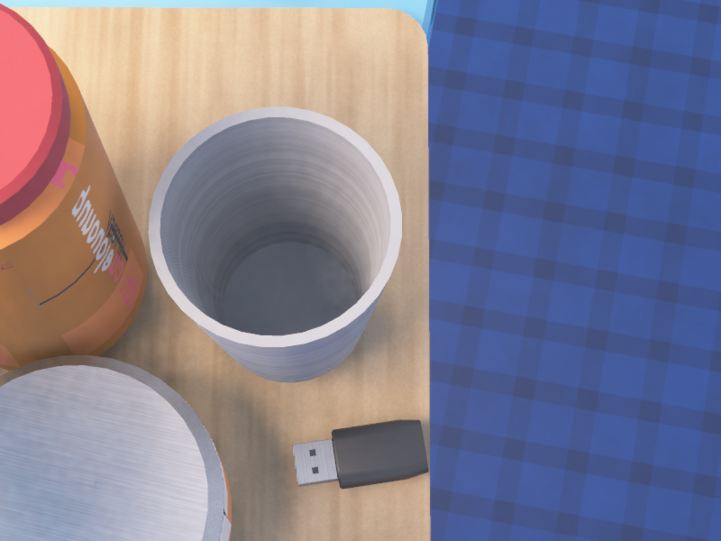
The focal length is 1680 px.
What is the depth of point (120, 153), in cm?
53.0
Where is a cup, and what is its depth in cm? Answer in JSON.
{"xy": [277, 238], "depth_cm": 51.3}
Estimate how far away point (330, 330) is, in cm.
42.9
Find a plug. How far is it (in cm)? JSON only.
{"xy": [363, 455], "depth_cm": 49.1}
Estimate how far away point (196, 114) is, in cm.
53.3
